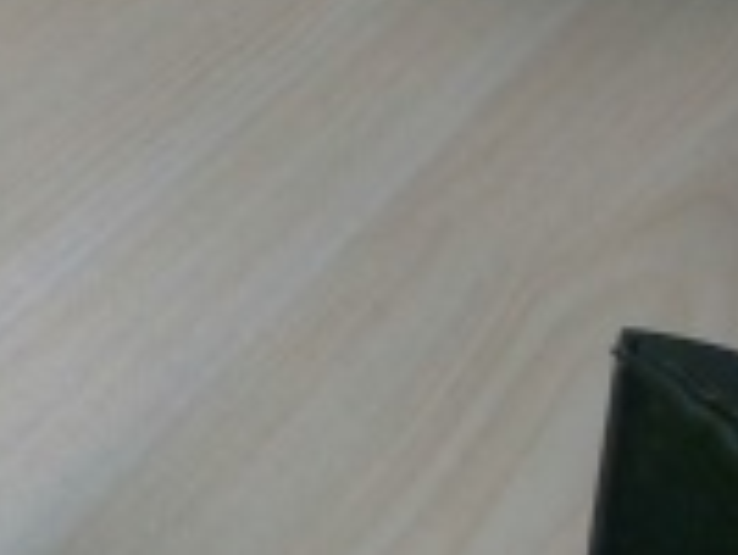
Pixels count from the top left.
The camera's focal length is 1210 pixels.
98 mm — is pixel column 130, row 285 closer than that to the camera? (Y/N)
N.

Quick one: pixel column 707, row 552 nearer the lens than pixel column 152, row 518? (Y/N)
Y.

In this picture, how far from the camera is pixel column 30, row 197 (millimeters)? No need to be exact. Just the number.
188

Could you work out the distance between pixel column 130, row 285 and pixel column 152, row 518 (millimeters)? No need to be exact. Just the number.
40

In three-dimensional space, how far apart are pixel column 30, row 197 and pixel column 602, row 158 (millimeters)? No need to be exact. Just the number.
117

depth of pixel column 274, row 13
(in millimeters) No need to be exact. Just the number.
241

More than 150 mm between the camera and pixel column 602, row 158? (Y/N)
Y.

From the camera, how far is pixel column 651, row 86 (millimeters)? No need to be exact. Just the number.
274

